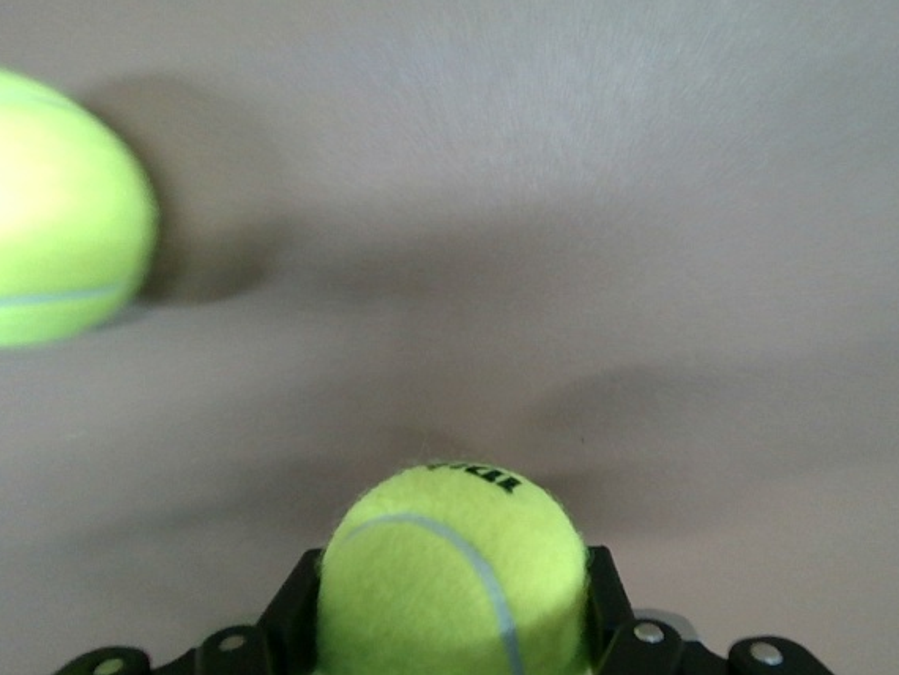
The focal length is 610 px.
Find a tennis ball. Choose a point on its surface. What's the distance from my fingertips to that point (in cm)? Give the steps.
Where the fingertips would meet: at (456, 574), depth ~ 16.4 cm
Tennis ball: at (453, 590), depth ~ 12.5 cm
Forward = object depth - fingertip depth = 12.5 - 16.4 = -3.9 cm
Right of the fingertips ~ 0.2 cm
Down from the fingertips ~ -1.1 cm
Straight-line distance = sqrt(forward**2 + right**2 + down**2) = sqrt((-3.9)**2 + 0.2**2 + (-1.1)**2) = 4.1 cm
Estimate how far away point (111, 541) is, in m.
0.219
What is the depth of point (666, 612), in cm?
22.9
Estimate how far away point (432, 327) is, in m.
0.198
